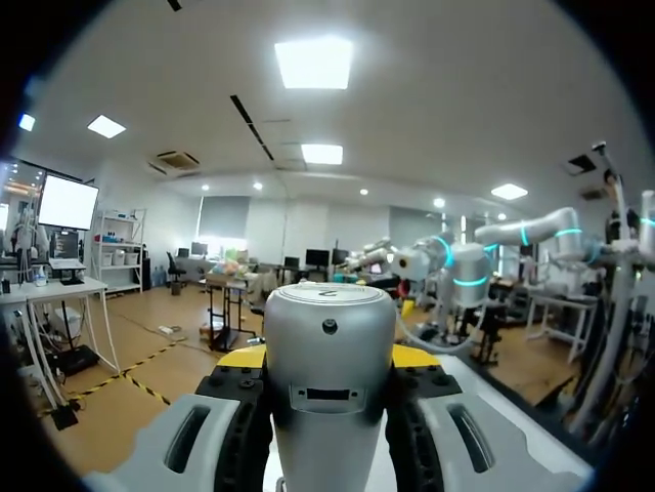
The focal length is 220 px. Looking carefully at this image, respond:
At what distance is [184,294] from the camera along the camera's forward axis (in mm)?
3776

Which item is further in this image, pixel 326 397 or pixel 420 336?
pixel 420 336

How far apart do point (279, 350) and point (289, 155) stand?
141.96 inches

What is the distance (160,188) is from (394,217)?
18.692 ft

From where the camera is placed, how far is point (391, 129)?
2293mm

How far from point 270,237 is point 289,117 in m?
3.180

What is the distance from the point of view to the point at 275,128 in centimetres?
241.1

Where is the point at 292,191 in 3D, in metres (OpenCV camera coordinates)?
(-0.920, -1.421, 4.756)

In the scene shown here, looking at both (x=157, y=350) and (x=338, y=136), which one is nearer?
(x=157, y=350)

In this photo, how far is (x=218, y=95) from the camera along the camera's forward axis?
1593 millimetres

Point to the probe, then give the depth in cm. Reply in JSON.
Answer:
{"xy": [330, 410], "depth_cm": 6.8}

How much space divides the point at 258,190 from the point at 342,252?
244.5cm

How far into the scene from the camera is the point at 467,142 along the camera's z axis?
2180 millimetres

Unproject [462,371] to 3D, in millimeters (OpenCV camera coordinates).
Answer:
(399, 363, 508)

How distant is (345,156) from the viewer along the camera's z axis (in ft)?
10.429

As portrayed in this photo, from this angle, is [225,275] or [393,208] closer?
[225,275]

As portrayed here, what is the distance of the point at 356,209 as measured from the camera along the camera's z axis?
16.952 feet

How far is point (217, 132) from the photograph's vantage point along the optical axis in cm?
234.7
